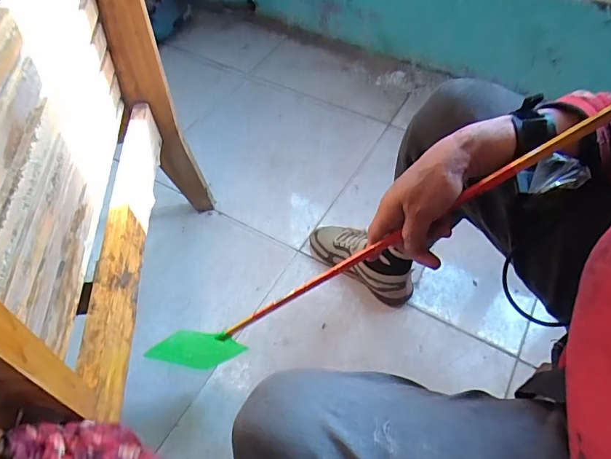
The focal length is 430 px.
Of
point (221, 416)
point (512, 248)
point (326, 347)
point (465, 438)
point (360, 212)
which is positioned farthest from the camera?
point (360, 212)

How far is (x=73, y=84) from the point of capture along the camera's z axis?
672 millimetres

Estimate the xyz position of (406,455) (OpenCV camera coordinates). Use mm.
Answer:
(80, 178, 342)

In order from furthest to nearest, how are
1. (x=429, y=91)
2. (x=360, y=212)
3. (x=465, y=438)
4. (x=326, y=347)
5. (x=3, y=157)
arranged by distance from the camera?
1. (x=429, y=91)
2. (x=360, y=212)
3. (x=326, y=347)
4. (x=3, y=157)
5. (x=465, y=438)

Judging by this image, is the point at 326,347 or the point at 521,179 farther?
the point at 326,347

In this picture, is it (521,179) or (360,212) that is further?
(360,212)

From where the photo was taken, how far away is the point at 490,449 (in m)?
0.35

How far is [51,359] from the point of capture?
379mm

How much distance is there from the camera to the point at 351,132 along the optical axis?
47.57 inches

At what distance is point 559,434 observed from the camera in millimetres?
375

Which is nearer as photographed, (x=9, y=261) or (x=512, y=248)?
(x=9, y=261)

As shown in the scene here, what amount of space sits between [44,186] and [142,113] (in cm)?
32.0

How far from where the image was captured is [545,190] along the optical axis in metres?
0.40

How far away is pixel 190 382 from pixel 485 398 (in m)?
0.55

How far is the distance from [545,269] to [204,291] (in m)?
0.63

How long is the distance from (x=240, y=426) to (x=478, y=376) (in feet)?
1.94

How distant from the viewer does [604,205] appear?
0.45 m

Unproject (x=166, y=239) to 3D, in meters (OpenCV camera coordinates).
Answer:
(-0.320, 0.022, 0.990)

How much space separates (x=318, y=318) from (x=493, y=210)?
47.7cm

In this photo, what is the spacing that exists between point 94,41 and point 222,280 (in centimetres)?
49.2

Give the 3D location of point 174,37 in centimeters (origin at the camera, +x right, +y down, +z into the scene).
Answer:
(-39.5, -57.6, 129.7)

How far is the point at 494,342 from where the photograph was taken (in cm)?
85.8

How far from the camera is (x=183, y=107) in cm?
127.8
